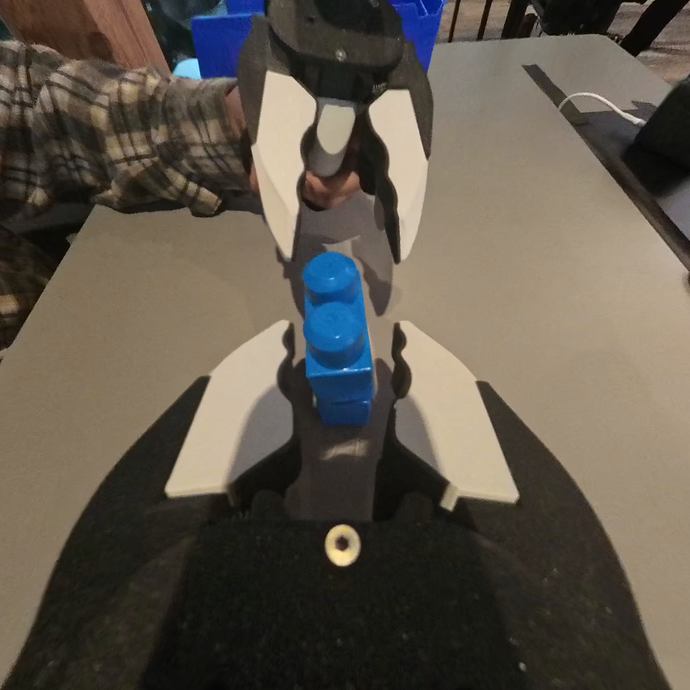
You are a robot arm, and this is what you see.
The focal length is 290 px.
I'd like the distance from the camera to the smaller blue block at (345,412). Tell me briefly. Answer: 17.2 centimetres or so.
does the camera sit more than 10 centimetres from the spot at (148,413)
Answer yes or no. Answer: Yes.
From the camera, how far is the spot at (264,398)? Tell me briefly. Answer: 8.4 centimetres or so.
What's the camera's distance to the spot at (283,625)? Tell me briefly. Answer: Estimated at 4.1 centimetres.
What is the distance between the spot at (432,85) and the smaller blue block at (345,412), measured point to point? Tell me briefly. Answer: About 52.8 centimetres apart.
Quick one: depth of the spot at (432,85)? Tell me briefly. Answer: Somewhere near 44.0 centimetres.
